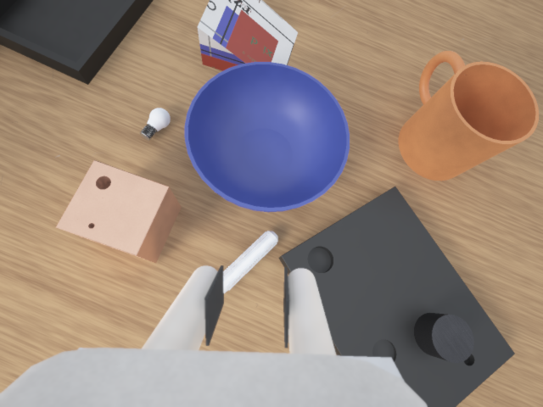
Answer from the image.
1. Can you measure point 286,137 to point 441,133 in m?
0.146
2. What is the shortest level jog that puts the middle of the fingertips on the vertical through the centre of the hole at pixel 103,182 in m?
0.135
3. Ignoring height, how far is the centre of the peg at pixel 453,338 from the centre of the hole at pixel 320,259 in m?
0.118
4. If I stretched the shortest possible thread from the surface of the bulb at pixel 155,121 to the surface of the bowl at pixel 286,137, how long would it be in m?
0.037
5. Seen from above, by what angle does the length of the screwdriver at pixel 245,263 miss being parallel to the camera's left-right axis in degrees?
45
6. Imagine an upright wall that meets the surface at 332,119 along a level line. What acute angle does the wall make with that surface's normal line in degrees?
70
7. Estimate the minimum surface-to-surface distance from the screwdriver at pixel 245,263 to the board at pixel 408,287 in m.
0.010
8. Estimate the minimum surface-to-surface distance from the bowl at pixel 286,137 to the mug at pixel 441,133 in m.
0.078
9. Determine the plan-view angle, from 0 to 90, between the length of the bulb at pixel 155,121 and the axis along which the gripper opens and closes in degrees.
61
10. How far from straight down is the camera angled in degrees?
17
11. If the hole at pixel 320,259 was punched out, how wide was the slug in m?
0.024
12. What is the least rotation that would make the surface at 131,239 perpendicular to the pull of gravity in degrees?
0
